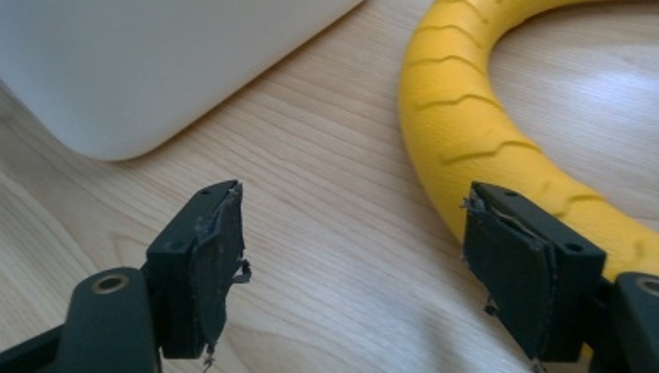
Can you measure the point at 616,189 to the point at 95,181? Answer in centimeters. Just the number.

24.0

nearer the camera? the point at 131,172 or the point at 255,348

point at 255,348

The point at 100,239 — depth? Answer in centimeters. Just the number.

16.3

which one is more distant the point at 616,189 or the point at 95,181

point at 95,181

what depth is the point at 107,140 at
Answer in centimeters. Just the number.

17.0

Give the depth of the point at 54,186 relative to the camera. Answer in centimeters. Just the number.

18.6

